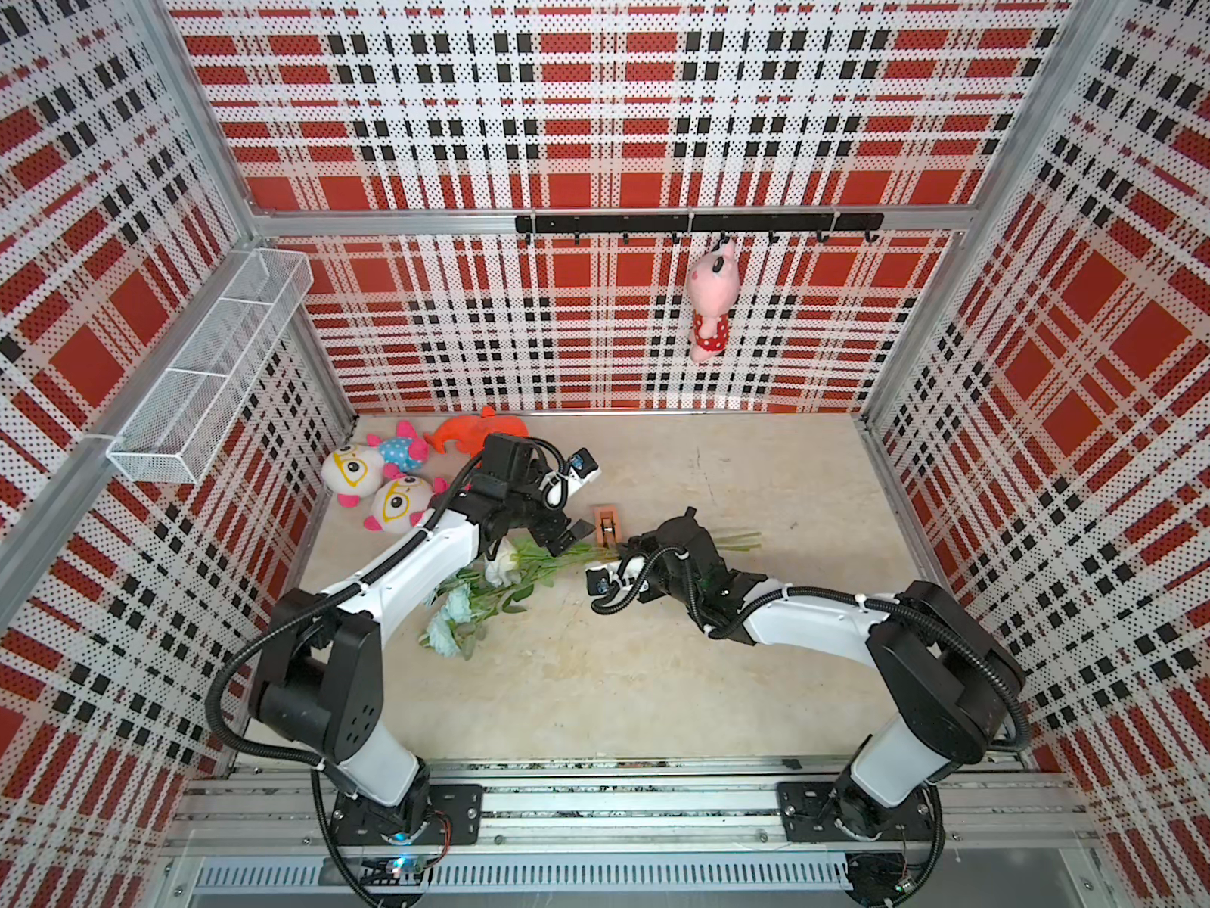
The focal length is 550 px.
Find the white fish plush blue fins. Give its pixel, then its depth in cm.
(351, 471), 104.6 cm
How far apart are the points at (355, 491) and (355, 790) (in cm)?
58.8
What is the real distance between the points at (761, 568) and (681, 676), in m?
0.266
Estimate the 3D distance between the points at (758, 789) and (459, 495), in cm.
58.7
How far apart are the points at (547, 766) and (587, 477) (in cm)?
43.0
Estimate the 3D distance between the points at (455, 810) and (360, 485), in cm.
57.5
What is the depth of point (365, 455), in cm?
107.4
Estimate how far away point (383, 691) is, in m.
0.497
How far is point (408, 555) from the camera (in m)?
0.543
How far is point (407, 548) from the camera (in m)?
0.544
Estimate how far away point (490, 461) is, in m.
0.691
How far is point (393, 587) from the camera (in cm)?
50.7
